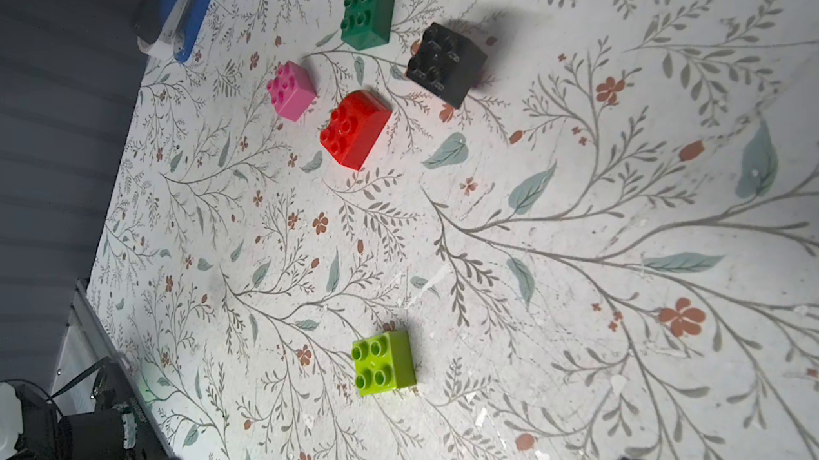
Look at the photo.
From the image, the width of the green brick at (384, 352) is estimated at 3.7 cm.
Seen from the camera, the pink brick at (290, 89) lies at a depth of 35.9 cm.
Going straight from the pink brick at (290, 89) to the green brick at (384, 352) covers 22.0 cm.
